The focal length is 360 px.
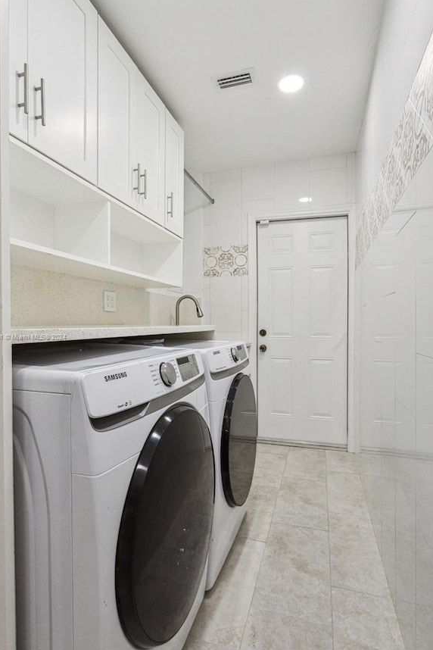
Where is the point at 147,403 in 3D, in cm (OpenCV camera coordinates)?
(-16, 18, 82)

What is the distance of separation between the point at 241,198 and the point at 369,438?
2217mm

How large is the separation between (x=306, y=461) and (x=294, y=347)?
0.93 metres

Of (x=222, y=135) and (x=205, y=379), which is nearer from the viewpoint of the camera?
(x=205, y=379)

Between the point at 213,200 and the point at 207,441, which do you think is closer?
the point at 207,441

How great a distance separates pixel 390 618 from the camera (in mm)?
1244

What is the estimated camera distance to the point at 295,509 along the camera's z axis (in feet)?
6.49

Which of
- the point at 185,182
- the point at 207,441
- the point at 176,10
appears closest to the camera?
the point at 207,441

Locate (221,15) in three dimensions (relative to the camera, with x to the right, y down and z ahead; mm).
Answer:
(21, -1373, 1642)

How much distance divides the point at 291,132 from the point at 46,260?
2047 millimetres

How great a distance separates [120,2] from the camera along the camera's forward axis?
1580 millimetres

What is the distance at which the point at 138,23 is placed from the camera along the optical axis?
169 cm

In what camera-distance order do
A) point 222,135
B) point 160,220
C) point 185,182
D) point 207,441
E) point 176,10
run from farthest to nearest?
point 185,182 → point 222,135 → point 160,220 → point 176,10 → point 207,441

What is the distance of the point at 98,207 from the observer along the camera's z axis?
5.35 ft

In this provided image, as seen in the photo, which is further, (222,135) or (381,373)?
(222,135)

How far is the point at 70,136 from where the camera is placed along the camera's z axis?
139cm

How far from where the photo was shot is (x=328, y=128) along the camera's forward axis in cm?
258

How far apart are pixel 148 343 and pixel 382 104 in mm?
1508

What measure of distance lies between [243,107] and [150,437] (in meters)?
2.25

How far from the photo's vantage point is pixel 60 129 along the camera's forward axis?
134 cm

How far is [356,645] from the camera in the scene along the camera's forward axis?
3.74ft

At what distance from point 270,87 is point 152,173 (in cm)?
85

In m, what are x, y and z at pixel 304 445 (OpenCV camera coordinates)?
(0.75, 1.04, 3.05)
